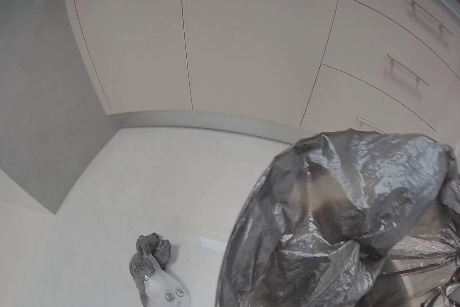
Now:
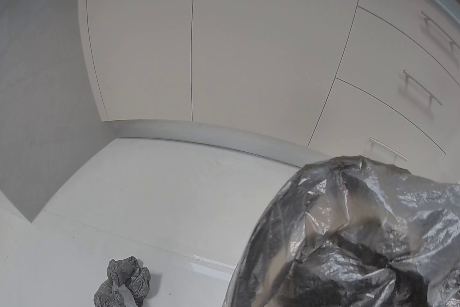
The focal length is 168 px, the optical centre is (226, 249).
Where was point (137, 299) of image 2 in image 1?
[161, 265]
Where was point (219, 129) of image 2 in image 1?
[218, 114]
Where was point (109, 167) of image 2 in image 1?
[120, 158]
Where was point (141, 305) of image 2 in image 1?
[164, 269]
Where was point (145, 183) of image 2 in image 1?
[155, 169]
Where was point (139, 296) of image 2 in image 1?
[163, 262]
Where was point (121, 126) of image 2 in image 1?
[124, 117]
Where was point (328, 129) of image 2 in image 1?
[318, 111]
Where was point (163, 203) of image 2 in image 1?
[174, 187]
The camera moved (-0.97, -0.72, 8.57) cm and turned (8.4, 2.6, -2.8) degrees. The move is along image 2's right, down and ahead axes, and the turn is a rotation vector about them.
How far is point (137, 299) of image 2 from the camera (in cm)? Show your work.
In image 1: (161, 265)
Lens distortion: too large to triangulate
Depth: about 27.8 cm
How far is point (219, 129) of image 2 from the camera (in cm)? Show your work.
In image 1: (218, 114)
Lens distortion: too large to triangulate
Depth: about 51.9 cm
